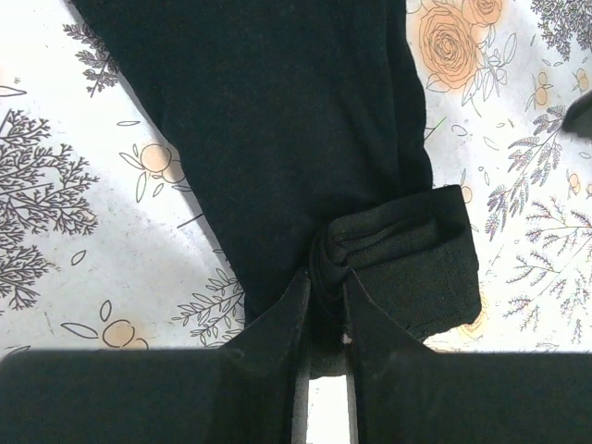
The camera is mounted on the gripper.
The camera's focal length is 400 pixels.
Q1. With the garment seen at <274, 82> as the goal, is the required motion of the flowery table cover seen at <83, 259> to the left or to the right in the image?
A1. right

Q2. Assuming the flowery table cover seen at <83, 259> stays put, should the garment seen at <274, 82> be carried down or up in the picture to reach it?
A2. down

